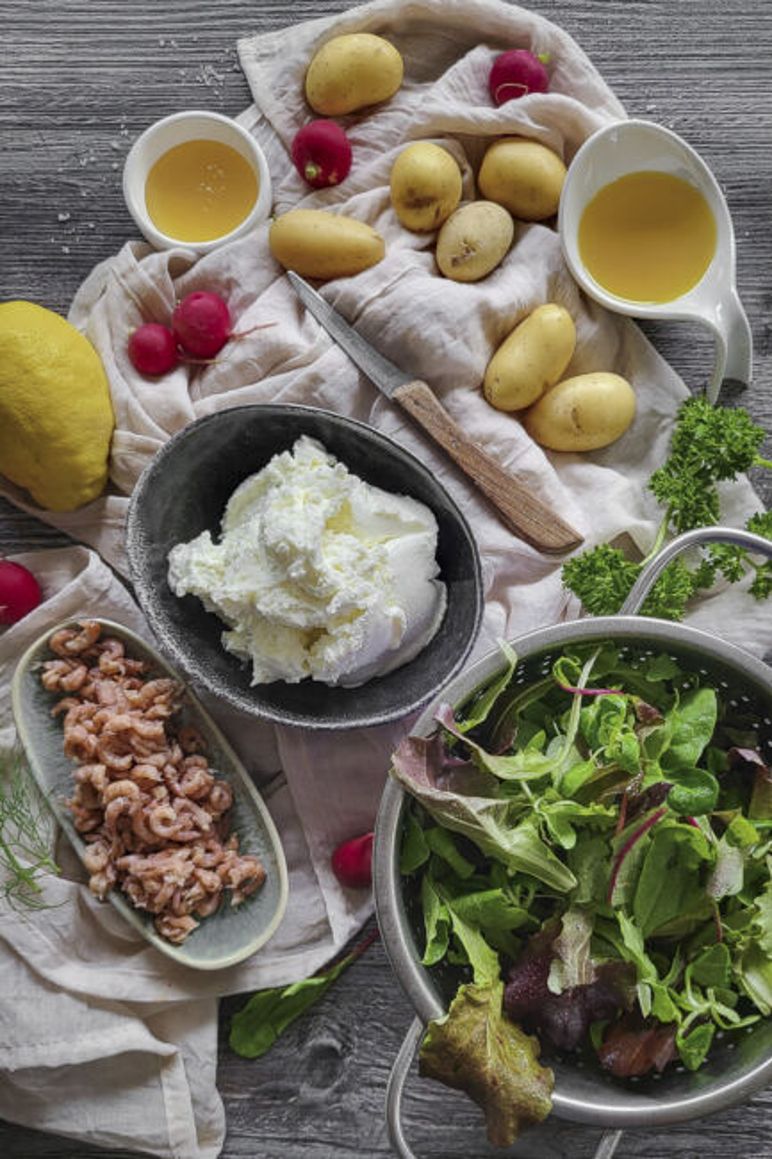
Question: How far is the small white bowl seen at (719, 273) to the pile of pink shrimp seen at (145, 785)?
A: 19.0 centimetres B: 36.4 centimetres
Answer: B

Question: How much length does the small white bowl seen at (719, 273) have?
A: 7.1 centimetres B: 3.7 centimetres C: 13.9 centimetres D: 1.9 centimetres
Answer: C

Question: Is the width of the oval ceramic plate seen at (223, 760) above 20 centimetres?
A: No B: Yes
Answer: A

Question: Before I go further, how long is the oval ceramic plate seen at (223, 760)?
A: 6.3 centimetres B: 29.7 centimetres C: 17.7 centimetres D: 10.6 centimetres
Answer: C

